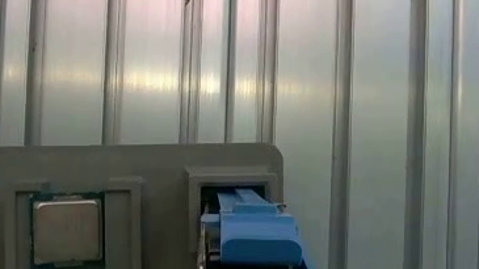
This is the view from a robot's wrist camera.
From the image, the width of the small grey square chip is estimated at 3.1 centimeters.
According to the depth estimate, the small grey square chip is 25.0 centimeters from the camera.
